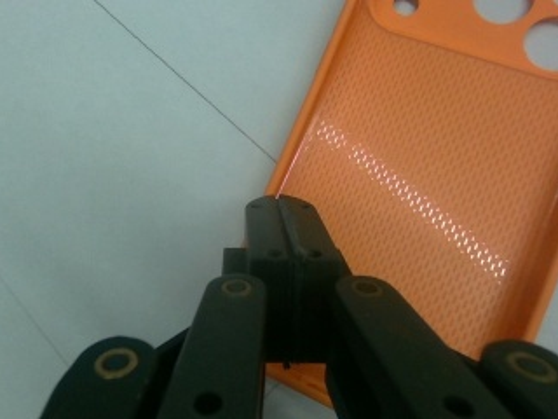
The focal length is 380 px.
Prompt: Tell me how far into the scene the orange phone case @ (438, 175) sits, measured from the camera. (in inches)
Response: 4.6 inches or so.

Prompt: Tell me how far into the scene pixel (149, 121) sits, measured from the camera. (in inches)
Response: 4.9 inches or so.

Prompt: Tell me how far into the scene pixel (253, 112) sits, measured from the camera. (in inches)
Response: 4.8 inches or so.

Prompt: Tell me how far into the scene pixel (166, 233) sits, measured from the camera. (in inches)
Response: 4.7 inches or so.

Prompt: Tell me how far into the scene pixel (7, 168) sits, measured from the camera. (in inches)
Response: 5.0 inches or so.

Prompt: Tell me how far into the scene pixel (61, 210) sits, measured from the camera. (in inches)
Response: 4.8 inches or so.

